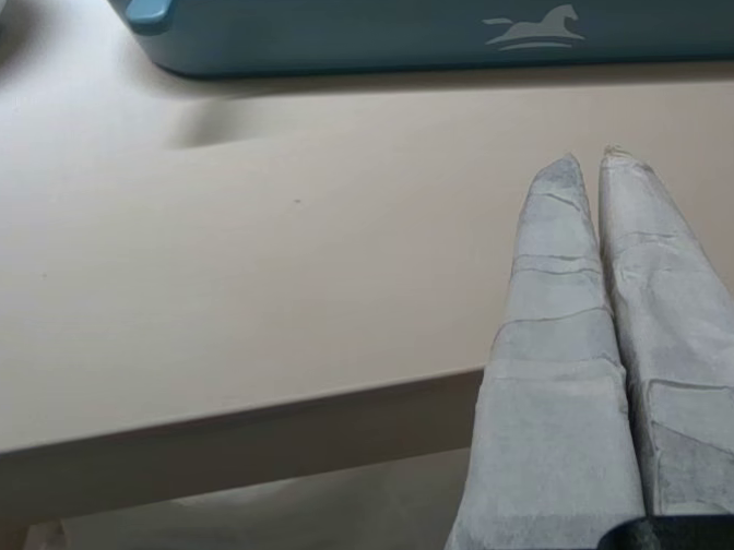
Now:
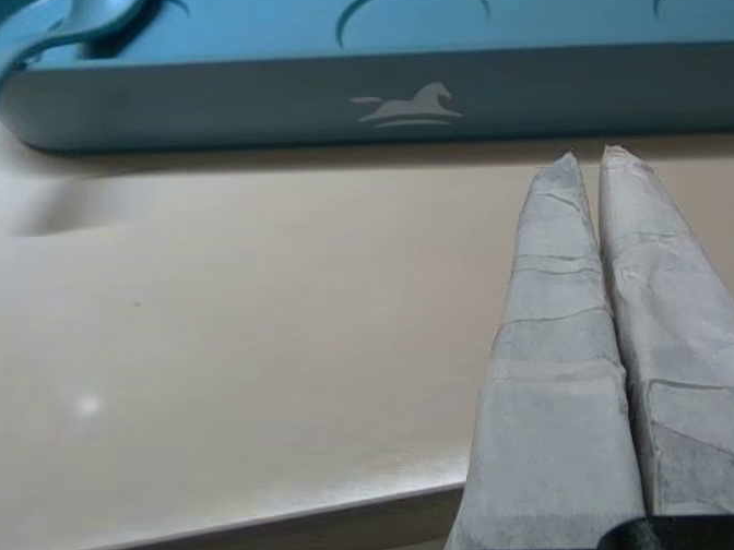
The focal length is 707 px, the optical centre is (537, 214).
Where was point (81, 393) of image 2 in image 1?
[261, 275]
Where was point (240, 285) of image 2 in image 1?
[392, 186]
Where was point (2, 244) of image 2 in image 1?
[162, 155]
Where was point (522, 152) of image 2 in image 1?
[635, 74]
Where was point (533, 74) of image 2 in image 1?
out of view
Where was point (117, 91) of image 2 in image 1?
[271, 12]
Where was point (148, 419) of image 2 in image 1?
[327, 295]
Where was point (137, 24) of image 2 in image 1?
out of view
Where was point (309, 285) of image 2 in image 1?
[456, 185]
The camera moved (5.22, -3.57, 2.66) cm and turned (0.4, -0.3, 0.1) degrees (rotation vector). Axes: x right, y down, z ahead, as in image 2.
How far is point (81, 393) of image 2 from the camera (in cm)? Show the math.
Same point in image 1: (261, 275)
Lens distortion: small
With the camera's turn undone = (261, 275) rotated by (-0.4, 0.3, -0.1) degrees = (265, 280)
Parallax in x = 265 - 81 = 184 px
Pixels from centre = 265 - 537 = -272 px
Depth = (focal length × move right - pixels from centre × move ahead) / parallax = (707 × 5.22 - (-272) × 2.66) / 184 = (3690.54 - (-723.52)) / 184 = 4414.06 / 184 = 24.0 cm
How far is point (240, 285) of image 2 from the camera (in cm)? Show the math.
Same point in image 1: (392, 186)
Lens distortion: small
With the camera's turn undone = (392, 186) rotated by (-0.4, 0.3, -0.1) degrees = (396, 191)
Parallax in x = 396 - 240 = 156 px
Pixels from centre = 396 - 537 = -141 px
Depth = (focal length × move right - pixels from centre × move ahead) / parallax = (707 × 5.22 - (-141) × 2.66) / 156 = (3690.54 - (-375.06)) / 156 = 4065.6 / 156 = 26.1 cm
